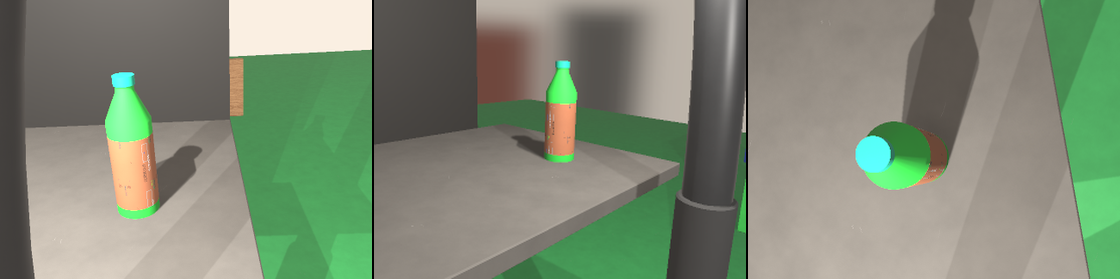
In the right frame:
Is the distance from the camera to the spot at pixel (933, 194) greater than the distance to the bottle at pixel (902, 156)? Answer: Yes.
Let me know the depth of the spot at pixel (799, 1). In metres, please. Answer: About 0.611 m from the camera.
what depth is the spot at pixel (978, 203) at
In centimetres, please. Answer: Roughly 55.6 cm.
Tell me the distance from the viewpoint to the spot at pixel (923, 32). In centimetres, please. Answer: The depth is 57.9 cm.
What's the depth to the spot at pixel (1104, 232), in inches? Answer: It's about 46.9 in away.
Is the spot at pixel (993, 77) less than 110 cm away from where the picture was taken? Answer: Yes.
